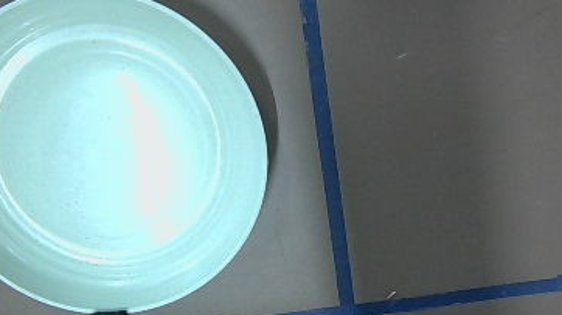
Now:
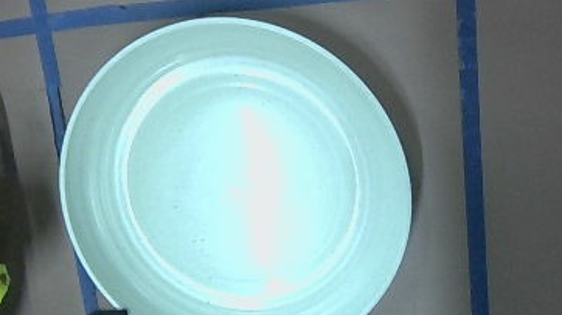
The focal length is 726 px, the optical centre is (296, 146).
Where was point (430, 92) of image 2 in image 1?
[278, 46]
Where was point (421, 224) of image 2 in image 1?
[279, 168]
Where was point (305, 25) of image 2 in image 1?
out of view
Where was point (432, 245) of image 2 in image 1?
[292, 188]
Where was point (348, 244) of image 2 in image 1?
[214, 193]
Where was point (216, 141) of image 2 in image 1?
[80, 107]
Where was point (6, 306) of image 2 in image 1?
out of view
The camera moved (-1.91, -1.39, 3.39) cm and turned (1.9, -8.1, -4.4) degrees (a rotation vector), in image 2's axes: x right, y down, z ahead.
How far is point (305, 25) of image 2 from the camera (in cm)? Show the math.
Same point in image 1: out of view, so can't triangulate
Depth by eye ≈ 39.5 cm
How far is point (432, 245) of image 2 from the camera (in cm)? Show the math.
Same point in image 1: (292, 188)
Lens distortion: small
Without the rotation = (292, 188) rotated by (-1.9, 8.1, 4.4) degrees = (391, 216)
Disparity in x = 391 - 432 = -41 px
Pixels from centre = 391 - 296 = 95 px
Depth = (focal length * move right - pixels from centre * move ahead) / disparity = (726 * (-1.91) - 95 * 3.39) / (-41) = (-1386.66 - 322.05) / (-41) = -1708.71 / (-41) = 41.7 cm
